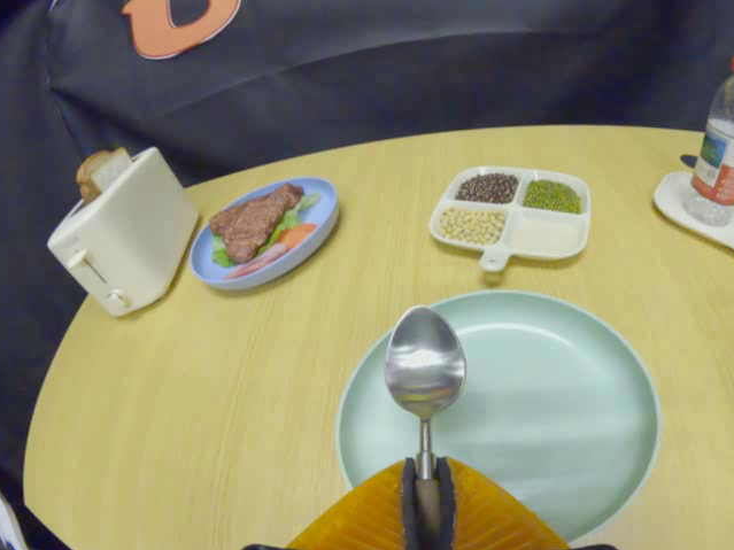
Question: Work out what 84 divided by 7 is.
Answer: 84 divided by 7 is 12.

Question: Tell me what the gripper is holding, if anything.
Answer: The gripper is holding a metal spoon.

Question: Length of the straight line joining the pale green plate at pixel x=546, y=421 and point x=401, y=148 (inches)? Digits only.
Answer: 20.7

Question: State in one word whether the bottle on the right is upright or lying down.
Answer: Upright

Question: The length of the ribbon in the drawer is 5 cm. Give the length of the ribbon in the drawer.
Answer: 5 cm

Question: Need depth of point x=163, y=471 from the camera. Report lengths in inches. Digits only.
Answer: 9.0

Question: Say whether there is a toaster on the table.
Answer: Yes, there is a white toaster on the table.

